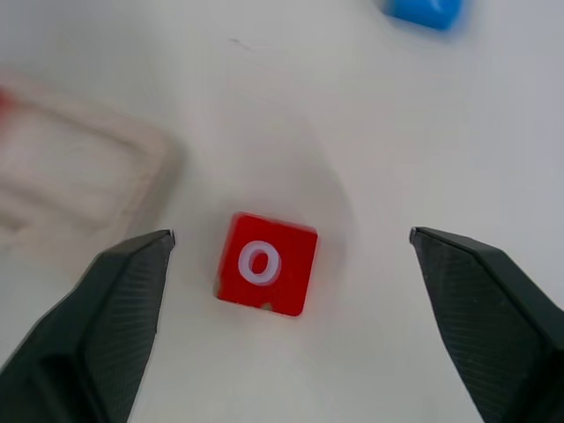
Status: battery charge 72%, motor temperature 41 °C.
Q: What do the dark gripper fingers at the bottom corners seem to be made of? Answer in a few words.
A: Black plastic or rubber
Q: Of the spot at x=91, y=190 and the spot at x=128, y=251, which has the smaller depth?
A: spot at x=128, y=251
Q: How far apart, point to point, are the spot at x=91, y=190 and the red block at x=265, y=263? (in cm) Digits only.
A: 7.7
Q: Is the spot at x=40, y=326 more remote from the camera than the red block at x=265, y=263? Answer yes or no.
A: No
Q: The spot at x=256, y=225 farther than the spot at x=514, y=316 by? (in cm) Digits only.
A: 7.1
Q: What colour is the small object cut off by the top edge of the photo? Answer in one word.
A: Blue
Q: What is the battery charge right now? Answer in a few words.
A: 72%
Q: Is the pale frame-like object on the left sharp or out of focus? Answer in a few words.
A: Out of focus
